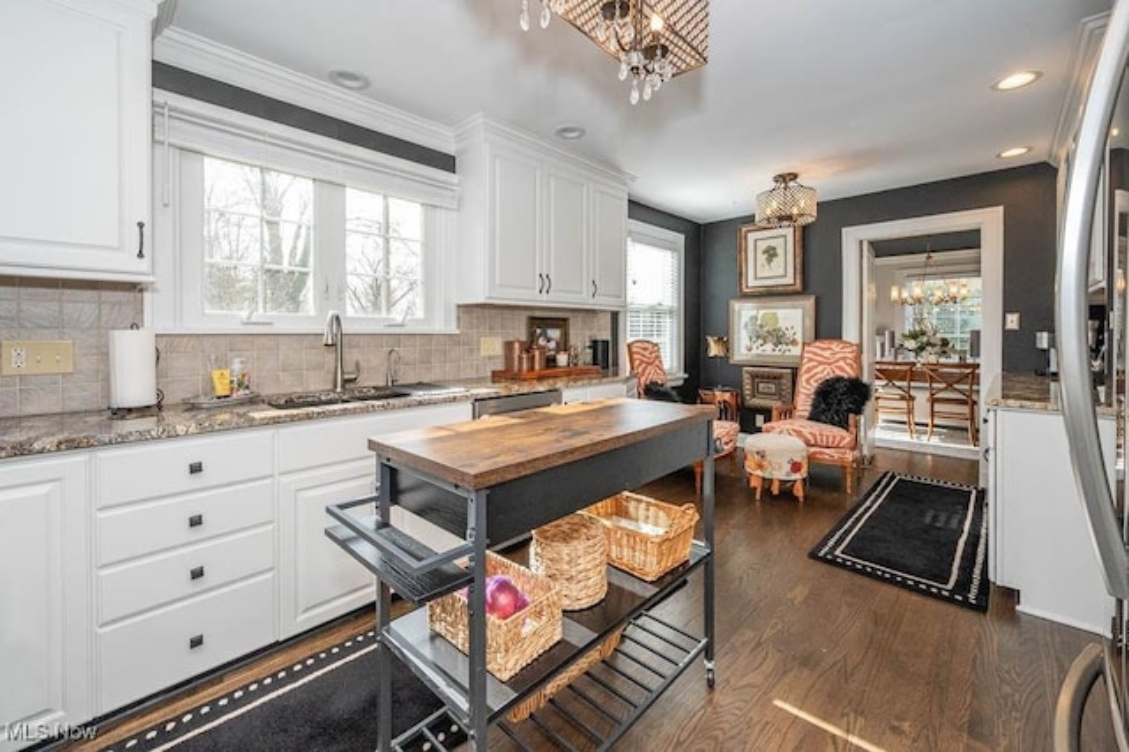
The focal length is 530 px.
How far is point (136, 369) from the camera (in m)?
1.938
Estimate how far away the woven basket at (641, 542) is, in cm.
173.2
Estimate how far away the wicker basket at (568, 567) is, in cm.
154.7
